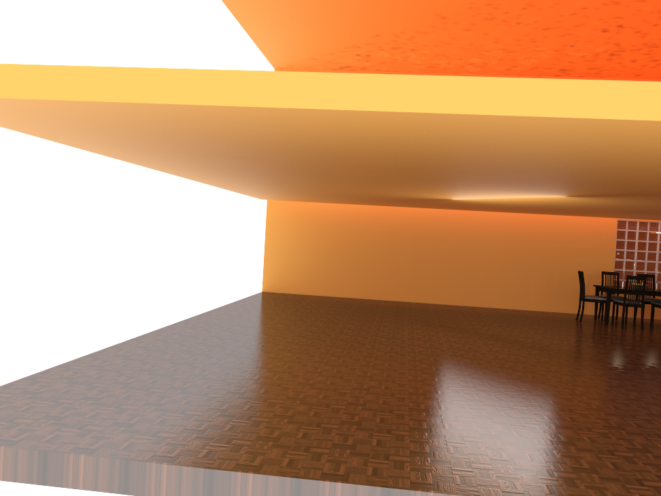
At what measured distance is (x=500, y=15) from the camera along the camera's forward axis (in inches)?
316

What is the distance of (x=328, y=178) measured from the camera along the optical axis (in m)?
6.14

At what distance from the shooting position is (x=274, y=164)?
5.13m

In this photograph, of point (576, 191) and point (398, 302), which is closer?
point (576, 191)

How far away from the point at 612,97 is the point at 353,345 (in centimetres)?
417

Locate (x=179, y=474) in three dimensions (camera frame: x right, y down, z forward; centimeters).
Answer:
(-72, 108, 288)

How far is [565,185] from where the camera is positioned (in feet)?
17.8

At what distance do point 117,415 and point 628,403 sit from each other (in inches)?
144

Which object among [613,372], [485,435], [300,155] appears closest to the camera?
[485,435]

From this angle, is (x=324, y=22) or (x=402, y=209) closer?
(x=324, y=22)

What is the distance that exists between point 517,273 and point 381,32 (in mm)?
4845

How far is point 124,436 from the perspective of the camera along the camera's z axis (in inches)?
127

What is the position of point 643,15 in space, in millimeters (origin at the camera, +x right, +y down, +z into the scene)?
(4031, -2985, 7735)

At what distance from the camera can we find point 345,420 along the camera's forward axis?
3726mm

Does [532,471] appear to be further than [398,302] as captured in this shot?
No

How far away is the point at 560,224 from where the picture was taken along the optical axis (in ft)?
35.2

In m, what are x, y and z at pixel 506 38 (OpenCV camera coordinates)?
(2.61, -3.09, 8.89)

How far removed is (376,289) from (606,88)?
866 centimetres

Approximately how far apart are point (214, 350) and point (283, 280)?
18.8 feet

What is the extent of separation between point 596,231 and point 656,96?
8718 mm

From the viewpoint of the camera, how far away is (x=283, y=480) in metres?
2.82

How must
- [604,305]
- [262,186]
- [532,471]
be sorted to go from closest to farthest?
[532,471]
[262,186]
[604,305]

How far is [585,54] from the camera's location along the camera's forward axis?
30.8ft
